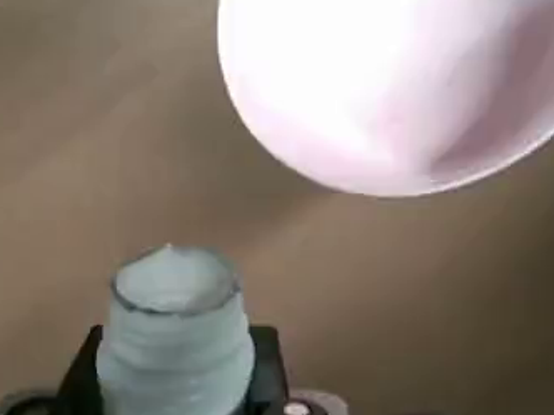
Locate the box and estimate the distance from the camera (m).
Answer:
(172, 359), 0.123 m

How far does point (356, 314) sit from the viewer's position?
1.164 ft

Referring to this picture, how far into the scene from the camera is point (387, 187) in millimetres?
211

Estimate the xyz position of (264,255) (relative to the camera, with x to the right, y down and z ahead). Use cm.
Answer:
(-0.8, 2.7, 37.3)

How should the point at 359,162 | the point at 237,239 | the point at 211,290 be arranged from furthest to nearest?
the point at 237,239 > the point at 359,162 > the point at 211,290

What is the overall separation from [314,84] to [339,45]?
0.017m

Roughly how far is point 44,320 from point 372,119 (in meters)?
0.256

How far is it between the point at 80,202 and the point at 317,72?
0.756 ft

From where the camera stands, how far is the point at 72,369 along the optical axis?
0.129 metres

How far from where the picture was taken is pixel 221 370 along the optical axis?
12.7 cm

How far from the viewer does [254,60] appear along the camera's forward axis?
0.220 m

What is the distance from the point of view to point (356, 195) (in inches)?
14.71

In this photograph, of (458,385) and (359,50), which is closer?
(359,50)

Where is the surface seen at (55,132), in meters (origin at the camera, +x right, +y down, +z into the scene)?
(-0.151, -0.051, 0.427)

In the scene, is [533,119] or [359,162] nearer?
[533,119]

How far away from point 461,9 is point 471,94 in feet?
0.097

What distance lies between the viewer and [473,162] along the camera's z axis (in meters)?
0.204

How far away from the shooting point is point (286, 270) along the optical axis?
369mm
